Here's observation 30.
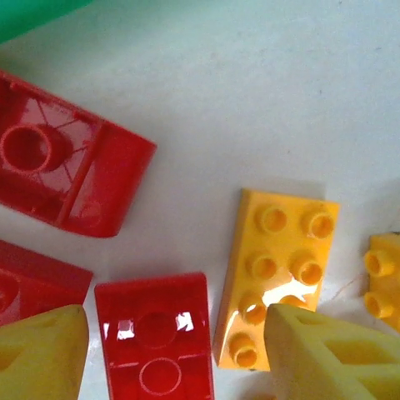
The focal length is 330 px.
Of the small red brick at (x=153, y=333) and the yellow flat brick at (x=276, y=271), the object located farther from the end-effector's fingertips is the yellow flat brick.
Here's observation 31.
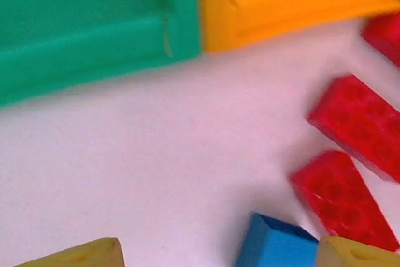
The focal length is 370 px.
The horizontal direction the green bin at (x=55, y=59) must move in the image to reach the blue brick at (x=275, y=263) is right.
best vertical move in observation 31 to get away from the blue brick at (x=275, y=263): up
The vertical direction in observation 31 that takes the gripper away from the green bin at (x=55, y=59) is down.
